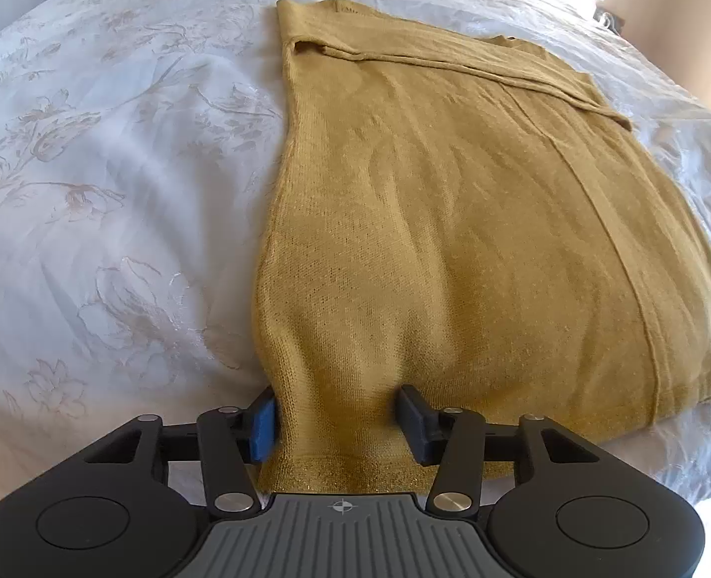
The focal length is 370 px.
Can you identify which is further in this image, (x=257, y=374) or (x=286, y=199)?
(x=286, y=199)

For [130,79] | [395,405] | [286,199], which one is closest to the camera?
[395,405]

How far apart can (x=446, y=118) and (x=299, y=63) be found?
119mm

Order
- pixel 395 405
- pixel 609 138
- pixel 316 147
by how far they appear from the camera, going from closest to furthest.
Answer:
1. pixel 395 405
2. pixel 316 147
3. pixel 609 138

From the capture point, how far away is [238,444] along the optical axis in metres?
0.085

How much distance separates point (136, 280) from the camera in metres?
0.130

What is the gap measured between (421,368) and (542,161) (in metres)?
0.176

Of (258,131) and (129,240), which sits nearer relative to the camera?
(129,240)

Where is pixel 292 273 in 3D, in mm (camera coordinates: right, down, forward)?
(-23, -6, 136)

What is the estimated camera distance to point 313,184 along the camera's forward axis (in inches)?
6.50

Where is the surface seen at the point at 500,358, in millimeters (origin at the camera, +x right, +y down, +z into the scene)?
(56, 26, 135)

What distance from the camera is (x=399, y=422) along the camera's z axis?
0.122 metres

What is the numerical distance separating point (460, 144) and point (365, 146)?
0.210ft

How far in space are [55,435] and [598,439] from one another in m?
0.228

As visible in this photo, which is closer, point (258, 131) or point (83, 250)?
point (83, 250)

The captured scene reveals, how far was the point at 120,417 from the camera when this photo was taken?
0.341 ft

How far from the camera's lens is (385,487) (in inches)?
4.67

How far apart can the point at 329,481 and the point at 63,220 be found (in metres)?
0.168

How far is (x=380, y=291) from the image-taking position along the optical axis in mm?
137

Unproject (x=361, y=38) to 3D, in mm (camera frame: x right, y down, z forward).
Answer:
(7, -238, 296)

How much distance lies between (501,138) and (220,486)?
0.248 meters

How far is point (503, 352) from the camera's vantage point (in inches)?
5.32

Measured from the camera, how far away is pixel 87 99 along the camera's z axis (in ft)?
0.660
